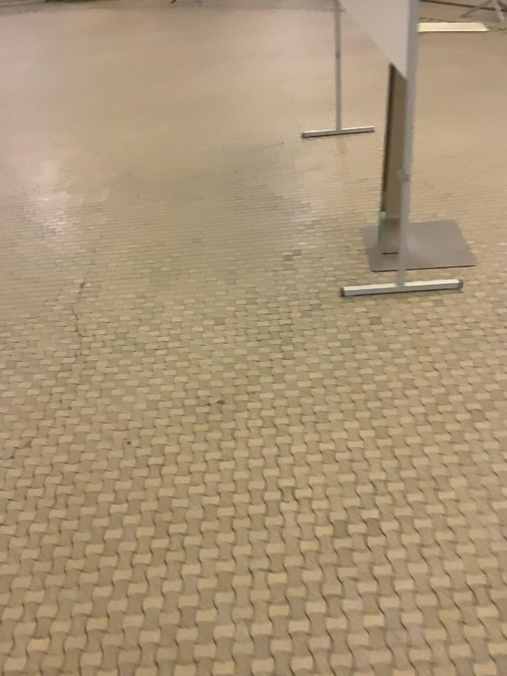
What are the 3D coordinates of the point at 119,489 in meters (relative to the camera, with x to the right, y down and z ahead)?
(-0.35, 0.40, 1.75)

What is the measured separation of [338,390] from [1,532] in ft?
3.29

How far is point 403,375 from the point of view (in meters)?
2.02

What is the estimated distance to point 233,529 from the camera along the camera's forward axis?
5.26ft

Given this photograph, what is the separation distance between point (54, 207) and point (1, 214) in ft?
0.89

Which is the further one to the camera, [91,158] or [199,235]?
[91,158]

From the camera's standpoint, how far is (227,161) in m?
3.67

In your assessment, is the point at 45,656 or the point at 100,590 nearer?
the point at 45,656

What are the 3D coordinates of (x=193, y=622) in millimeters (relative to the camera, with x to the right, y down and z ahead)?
(-128, 607, 1412)

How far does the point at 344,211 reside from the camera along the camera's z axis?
3.02m

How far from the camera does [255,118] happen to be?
14.1 feet

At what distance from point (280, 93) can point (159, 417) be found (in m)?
3.47

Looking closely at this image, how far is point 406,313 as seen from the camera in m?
2.29

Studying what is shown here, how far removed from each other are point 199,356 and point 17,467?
666 millimetres

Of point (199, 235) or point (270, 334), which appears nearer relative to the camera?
point (270, 334)

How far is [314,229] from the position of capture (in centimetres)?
289

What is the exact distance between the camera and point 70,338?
237cm

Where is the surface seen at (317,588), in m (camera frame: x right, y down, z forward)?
(0.14, 0.55, 1.45)

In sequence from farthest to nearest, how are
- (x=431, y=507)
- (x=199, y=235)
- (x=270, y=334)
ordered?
(x=199, y=235) > (x=270, y=334) > (x=431, y=507)

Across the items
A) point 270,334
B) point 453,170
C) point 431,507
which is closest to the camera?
point 431,507

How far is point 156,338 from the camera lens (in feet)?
7.59

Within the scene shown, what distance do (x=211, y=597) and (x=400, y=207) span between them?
1.57 metres

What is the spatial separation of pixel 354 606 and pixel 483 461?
549mm
